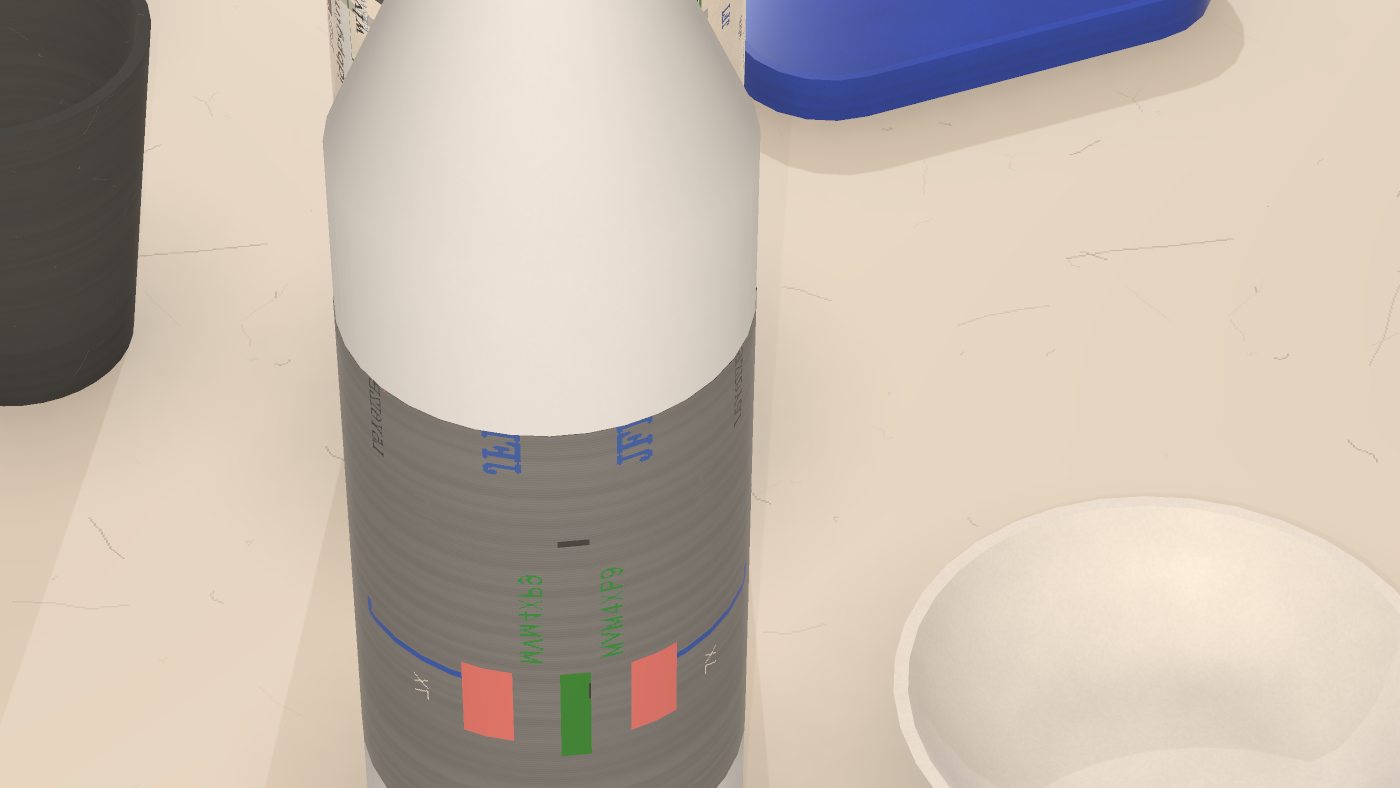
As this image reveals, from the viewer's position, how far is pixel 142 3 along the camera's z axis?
0.870m

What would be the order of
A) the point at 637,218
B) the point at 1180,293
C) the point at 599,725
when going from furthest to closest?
the point at 1180,293 → the point at 599,725 → the point at 637,218

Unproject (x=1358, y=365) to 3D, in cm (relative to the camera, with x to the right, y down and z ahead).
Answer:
(15.4, -0.7, 91.6)

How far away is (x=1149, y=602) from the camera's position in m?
0.844

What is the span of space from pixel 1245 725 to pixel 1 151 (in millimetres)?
292

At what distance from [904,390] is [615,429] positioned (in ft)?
0.784

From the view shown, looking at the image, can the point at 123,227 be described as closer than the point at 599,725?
No

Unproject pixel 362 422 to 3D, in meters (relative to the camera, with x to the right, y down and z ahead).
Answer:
(-0.060, 0.005, 0.697)

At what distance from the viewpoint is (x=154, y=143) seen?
972 mm

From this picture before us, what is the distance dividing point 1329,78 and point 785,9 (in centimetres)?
14.0

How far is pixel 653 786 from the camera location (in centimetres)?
74.4

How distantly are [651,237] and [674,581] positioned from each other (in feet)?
0.272

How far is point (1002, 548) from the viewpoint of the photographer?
2.739 ft

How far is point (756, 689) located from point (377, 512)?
0.153 metres

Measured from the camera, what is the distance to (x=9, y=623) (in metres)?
0.849

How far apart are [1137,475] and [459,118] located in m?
0.287

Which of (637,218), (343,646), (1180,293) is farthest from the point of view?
(1180,293)

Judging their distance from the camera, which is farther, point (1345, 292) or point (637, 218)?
point (1345, 292)

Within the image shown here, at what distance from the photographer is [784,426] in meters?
0.898

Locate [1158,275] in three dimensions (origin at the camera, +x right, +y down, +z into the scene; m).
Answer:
(0.110, -0.028, 0.939)

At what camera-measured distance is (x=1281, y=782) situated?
0.813 meters

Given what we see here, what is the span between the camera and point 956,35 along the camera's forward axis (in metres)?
1.004

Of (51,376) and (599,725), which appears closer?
(599,725)
